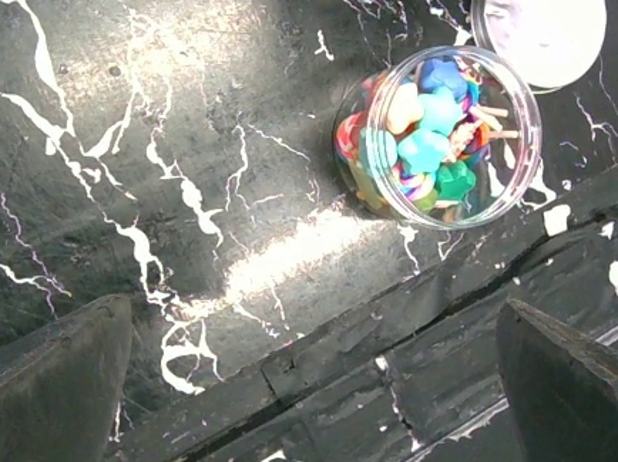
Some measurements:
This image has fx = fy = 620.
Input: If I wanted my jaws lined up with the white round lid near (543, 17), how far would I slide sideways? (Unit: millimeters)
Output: Right by 127mm
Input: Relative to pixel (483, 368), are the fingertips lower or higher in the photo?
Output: Higher
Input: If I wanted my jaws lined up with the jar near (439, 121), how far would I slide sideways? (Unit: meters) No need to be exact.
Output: Right by 0.06m
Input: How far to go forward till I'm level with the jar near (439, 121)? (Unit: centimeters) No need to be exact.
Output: 14cm
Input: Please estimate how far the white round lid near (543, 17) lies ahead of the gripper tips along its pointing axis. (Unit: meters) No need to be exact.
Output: 0.23m
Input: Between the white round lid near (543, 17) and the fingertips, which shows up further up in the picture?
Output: The white round lid near (543, 17)
